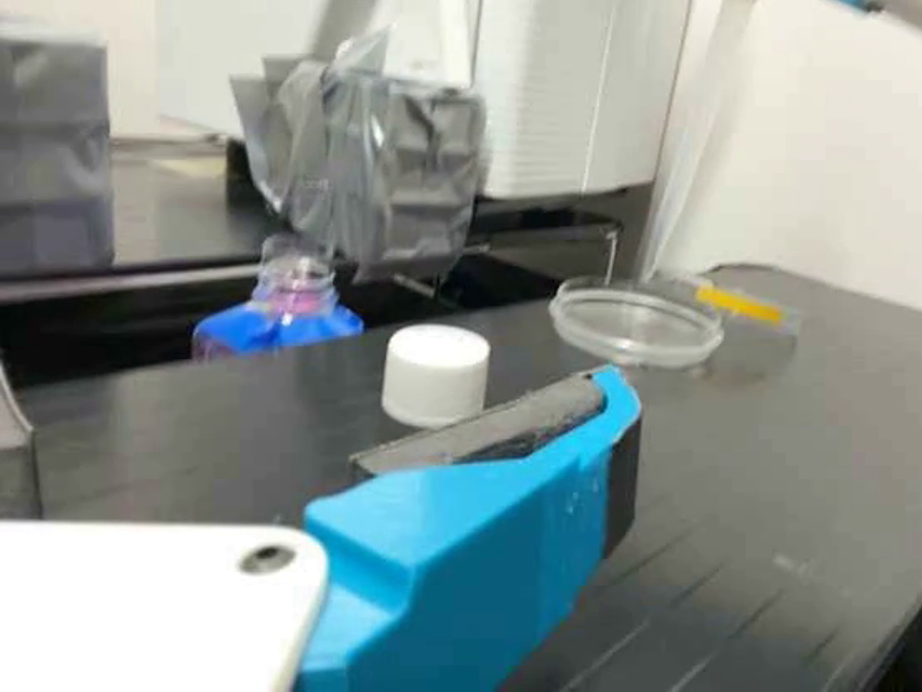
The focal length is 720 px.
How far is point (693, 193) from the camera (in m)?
0.80
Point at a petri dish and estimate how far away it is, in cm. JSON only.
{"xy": [623, 321], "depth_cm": 42.0}
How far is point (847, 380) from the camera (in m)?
0.39
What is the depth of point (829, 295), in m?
0.58
